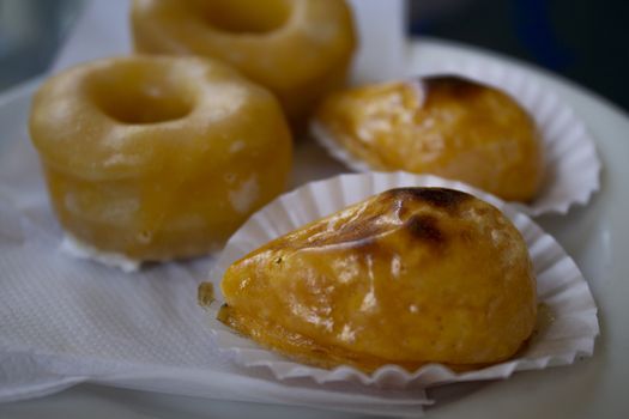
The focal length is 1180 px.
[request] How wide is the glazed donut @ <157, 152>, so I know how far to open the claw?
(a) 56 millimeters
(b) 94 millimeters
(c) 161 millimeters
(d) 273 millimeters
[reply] a
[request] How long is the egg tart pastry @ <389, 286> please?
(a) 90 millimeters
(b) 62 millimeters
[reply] b
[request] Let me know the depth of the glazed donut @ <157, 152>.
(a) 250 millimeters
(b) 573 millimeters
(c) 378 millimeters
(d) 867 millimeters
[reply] a
